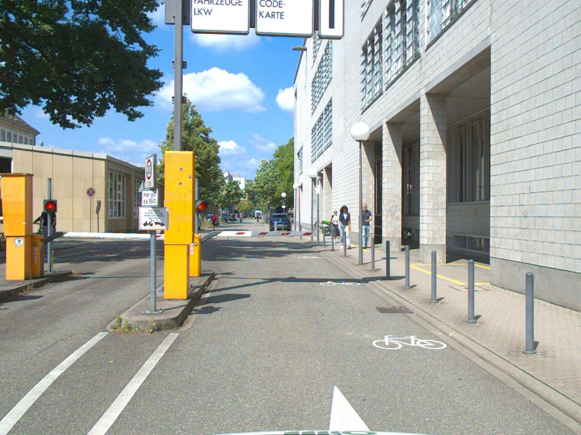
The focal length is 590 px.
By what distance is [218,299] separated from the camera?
10.2 m

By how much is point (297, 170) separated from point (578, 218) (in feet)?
223

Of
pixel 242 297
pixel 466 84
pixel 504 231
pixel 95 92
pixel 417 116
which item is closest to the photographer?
pixel 242 297

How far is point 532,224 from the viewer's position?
10.3 meters

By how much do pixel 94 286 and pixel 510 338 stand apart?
8.24m

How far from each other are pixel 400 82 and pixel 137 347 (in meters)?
15.9

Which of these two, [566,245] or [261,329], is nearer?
[261,329]

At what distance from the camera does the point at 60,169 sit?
3715cm

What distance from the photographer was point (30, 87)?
24439mm

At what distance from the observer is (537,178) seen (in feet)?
33.2

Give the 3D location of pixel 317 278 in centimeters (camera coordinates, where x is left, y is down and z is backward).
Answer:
(-64, 138, -1388)

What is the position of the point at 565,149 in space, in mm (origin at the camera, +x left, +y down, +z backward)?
(-4356, -1027, -9202)

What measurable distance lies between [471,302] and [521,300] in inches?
34.8

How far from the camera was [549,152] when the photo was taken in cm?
974

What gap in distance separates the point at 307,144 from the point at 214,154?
1131 cm

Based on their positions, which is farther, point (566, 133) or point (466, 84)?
point (466, 84)

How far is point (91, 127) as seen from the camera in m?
25.8

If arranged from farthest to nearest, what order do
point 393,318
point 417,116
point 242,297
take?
point 417,116, point 242,297, point 393,318

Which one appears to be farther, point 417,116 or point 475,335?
point 417,116

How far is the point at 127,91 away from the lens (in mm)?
23129

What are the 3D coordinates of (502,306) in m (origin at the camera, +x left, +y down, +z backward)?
(-3.39, 1.35, -9.35)

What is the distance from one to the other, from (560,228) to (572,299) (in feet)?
3.63

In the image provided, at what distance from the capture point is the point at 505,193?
11467 millimetres
